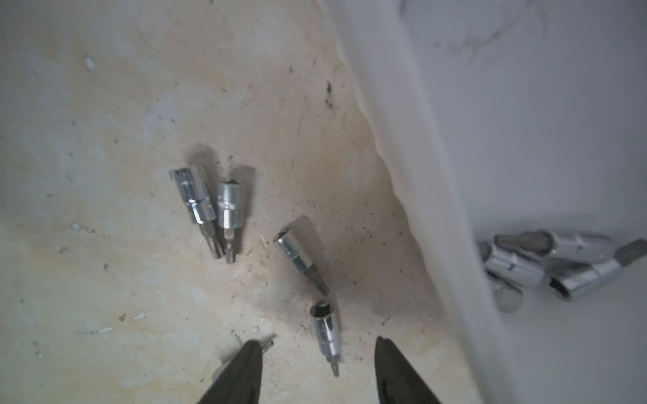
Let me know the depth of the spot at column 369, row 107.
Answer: 0.087 m.
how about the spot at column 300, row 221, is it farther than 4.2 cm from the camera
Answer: Yep.
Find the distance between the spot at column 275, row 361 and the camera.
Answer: 0.120 m.
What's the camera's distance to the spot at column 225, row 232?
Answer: 0.099 m.
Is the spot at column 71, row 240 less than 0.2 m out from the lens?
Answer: Yep.
